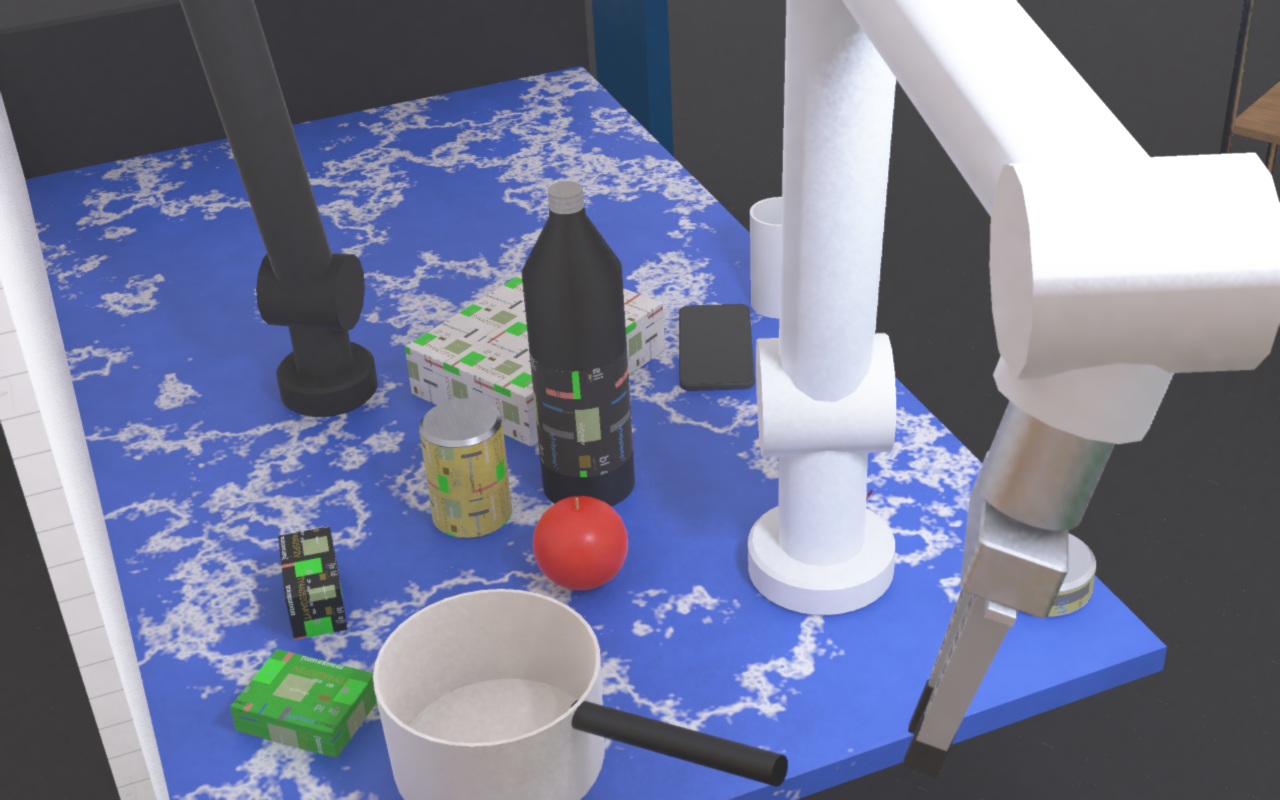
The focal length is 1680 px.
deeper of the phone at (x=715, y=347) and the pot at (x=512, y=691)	the phone
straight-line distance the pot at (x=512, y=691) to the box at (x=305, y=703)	0.16 m
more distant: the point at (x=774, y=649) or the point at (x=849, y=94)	the point at (x=774, y=649)
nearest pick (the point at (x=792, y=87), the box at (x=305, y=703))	the point at (x=792, y=87)
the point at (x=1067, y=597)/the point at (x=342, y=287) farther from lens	the point at (x=342, y=287)
